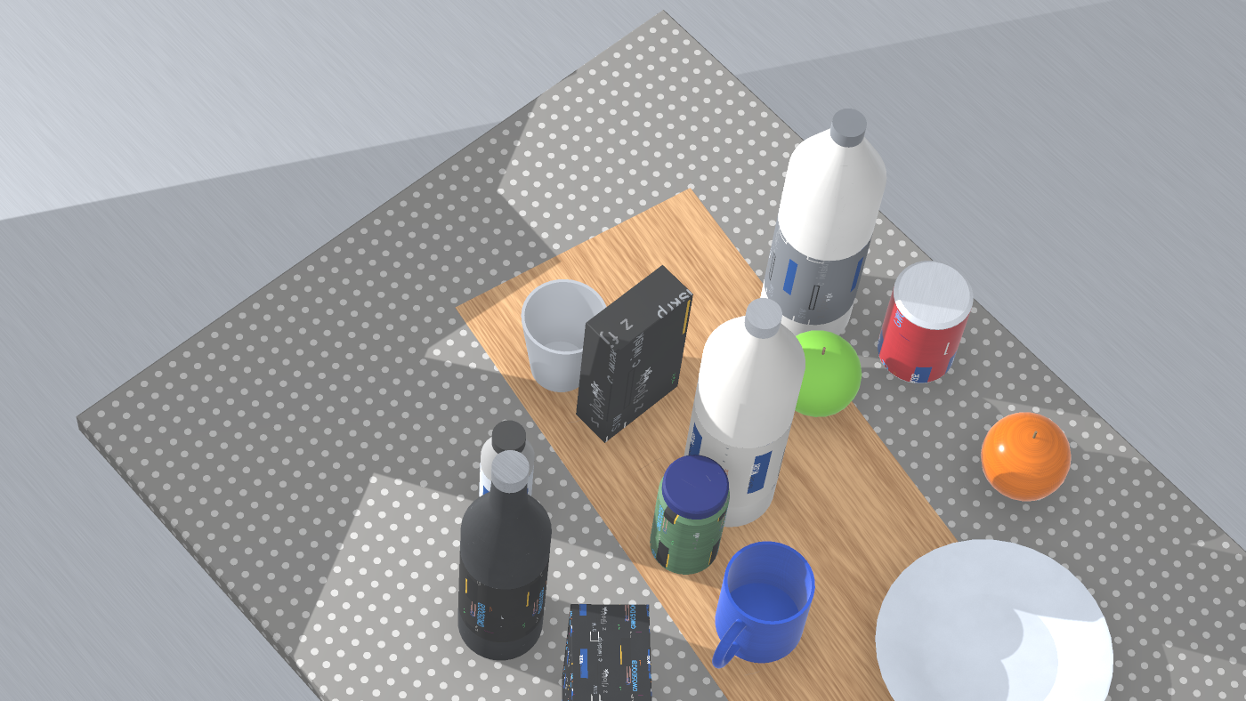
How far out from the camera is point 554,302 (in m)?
2.561

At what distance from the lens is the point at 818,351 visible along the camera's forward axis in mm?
2540

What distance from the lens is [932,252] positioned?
3687 mm

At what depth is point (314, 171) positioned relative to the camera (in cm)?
368.7

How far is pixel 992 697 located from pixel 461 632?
1.562ft

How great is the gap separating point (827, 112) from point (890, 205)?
169mm

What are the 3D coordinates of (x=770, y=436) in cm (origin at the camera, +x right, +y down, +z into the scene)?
(12.7, 7.4, 238.5)

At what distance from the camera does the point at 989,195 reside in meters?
3.739

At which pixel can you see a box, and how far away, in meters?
[633, 353], 2.448 meters

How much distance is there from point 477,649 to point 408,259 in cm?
41.6

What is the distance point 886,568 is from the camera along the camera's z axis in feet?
8.262

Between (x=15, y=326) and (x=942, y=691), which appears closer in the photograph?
(x=942, y=691)

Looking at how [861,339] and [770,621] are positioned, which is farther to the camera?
[861,339]

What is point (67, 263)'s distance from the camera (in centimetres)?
359.1

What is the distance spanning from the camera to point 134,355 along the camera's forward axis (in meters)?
3.530

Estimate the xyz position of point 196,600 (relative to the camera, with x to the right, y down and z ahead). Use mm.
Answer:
(-520, 305, 3367)

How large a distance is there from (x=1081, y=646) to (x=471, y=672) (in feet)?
1.796

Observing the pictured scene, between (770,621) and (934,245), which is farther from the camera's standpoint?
(934,245)
